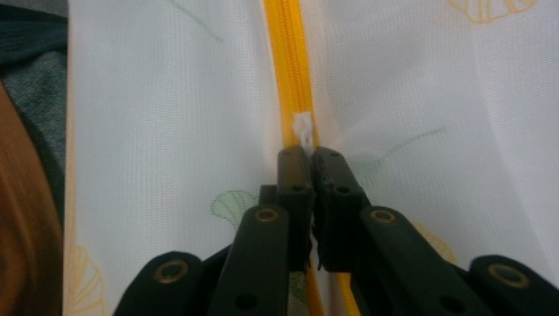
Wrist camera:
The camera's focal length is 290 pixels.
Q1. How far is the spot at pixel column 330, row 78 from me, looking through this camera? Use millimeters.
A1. 132 mm

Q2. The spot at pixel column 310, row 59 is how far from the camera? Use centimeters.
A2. 12.8 cm

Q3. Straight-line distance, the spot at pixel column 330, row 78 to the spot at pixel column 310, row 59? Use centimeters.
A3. 1.3 cm

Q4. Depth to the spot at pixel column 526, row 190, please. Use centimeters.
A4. 12.1 cm

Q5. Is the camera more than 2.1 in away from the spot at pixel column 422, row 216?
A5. yes

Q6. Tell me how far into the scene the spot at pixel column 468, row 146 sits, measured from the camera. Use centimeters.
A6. 12.9 cm

